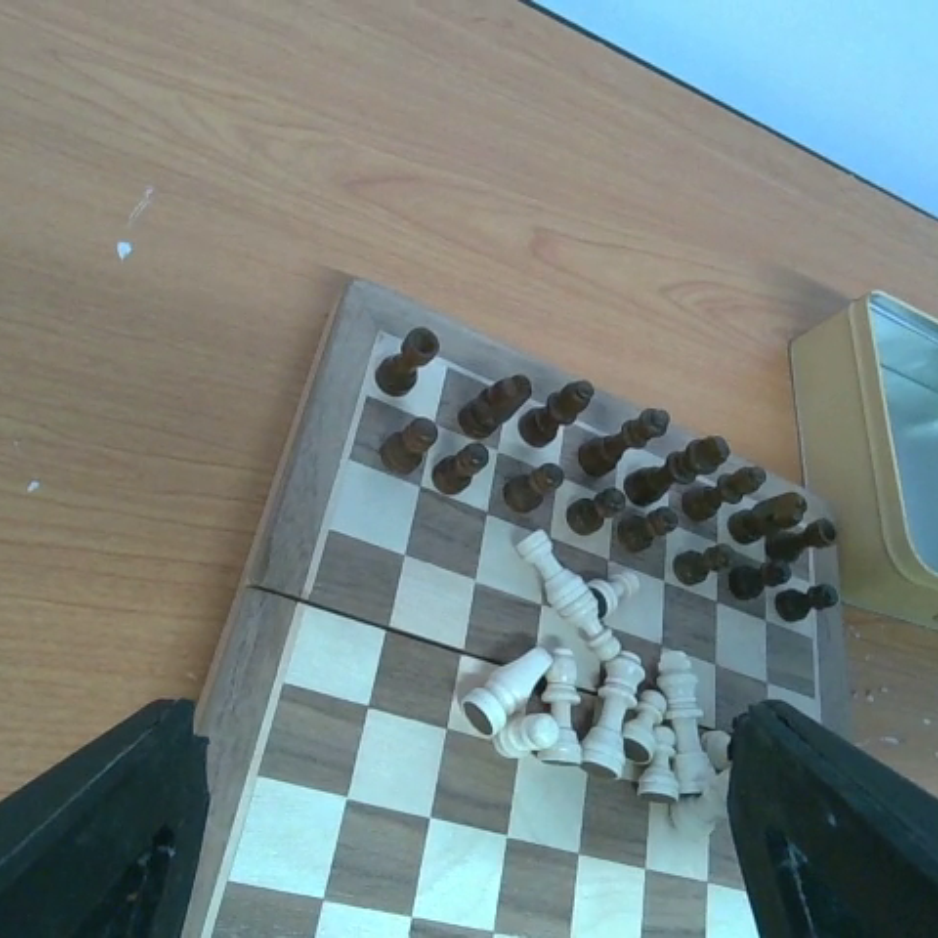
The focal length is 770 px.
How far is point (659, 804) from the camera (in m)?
0.301
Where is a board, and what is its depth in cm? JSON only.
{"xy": [411, 565], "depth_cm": 29.0}
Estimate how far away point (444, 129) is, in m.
0.421
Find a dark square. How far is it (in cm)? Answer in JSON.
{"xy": [358, 575], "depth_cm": 27.9}
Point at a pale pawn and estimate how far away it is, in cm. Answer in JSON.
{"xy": [489, 704], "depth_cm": 26.6}
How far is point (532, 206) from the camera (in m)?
0.431
